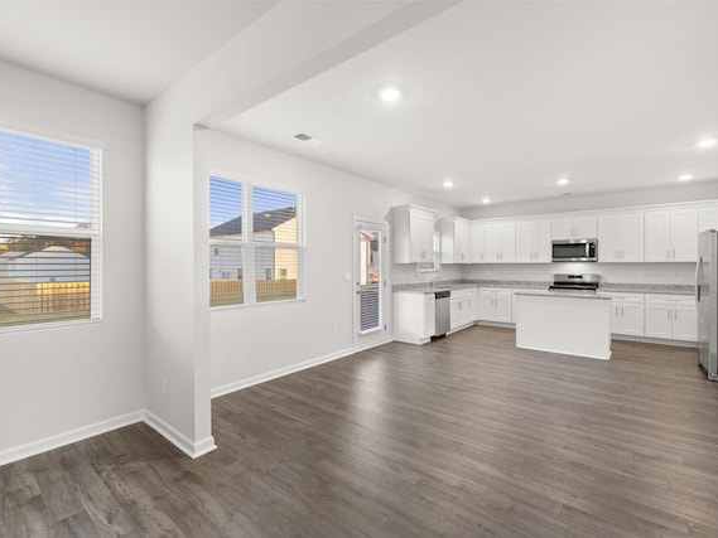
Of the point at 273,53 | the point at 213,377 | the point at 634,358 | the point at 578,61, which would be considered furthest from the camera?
the point at 634,358

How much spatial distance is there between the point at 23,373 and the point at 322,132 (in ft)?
10.8

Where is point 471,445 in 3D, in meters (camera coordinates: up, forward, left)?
(-1.37, 2.80, -0.87)

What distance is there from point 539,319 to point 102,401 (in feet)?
19.2

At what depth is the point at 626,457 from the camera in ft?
8.60

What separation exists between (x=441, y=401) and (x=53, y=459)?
326 centimetres

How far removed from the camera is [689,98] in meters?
3.07

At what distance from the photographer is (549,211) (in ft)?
25.6

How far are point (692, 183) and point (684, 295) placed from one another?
77.6 inches

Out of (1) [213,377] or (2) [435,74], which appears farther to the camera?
(1) [213,377]

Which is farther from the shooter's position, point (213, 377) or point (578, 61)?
point (213, 377)

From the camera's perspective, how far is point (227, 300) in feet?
12.9

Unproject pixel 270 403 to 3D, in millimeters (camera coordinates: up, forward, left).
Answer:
(-1354, 3574, 889)

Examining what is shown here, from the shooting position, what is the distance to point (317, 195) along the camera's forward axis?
492 cm

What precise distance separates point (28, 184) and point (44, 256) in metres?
0.54

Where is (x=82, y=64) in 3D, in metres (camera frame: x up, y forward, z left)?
(1.46, 2.53, 1.98)

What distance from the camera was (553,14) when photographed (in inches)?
80.1

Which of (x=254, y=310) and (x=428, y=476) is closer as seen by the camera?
(x=428, y=476)

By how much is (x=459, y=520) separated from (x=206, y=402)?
1918 millimetres

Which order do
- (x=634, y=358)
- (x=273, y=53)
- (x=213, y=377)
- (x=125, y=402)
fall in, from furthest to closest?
1. (x=634, y=358)
2. (x=213, y=377)
3. (x=125, y=402)
4. (x=273, y=53)

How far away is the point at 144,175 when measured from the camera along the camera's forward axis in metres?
3.18

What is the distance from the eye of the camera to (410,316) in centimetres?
633

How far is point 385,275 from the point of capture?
6276 millimetres
